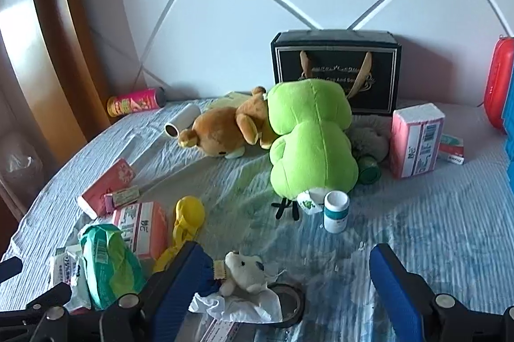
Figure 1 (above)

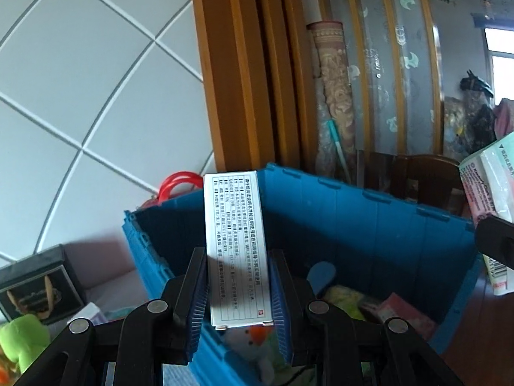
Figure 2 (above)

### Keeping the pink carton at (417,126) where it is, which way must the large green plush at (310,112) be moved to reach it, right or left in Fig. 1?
right

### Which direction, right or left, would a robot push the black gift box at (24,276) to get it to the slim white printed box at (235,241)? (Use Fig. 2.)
right

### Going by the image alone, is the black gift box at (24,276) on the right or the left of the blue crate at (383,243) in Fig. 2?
left

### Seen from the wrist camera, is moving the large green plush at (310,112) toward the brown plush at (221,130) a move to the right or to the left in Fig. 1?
left

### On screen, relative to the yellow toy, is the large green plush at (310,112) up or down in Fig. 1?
up

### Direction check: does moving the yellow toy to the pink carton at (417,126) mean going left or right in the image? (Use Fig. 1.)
right

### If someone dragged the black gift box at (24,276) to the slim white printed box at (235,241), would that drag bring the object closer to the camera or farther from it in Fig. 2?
closer

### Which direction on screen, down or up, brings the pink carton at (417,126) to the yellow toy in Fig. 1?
down

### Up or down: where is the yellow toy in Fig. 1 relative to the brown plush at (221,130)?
down

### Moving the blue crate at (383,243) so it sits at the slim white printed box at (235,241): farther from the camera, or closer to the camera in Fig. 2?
closer

